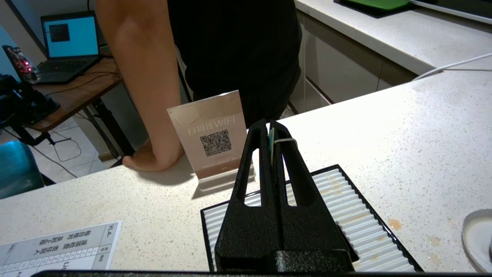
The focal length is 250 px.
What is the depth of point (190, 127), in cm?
37.0
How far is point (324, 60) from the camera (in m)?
1.14
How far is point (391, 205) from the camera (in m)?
0.35
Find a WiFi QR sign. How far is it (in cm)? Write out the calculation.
Pixel: (216, 141)
Edges: (203, 147), (230, 139)
Span in the image = sqrt((230 - 203)^2 + (147 - 139)^2) = 28 px
Physical span ≈ 4.4 cm
Distance = focal length * physical span / span in the image = 250 * 4.4 / 28 = 39.3 cm
